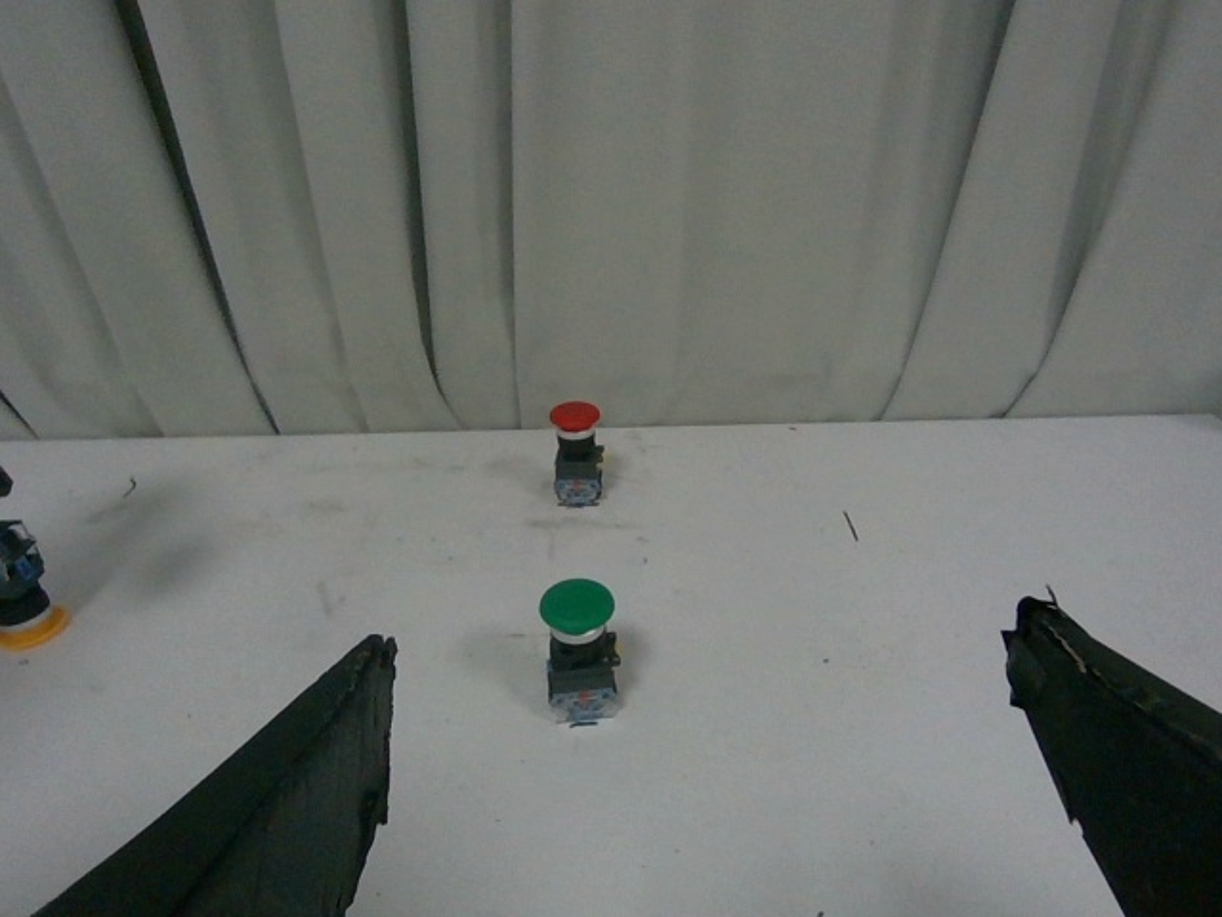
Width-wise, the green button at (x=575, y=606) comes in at 3.6 centimeters.
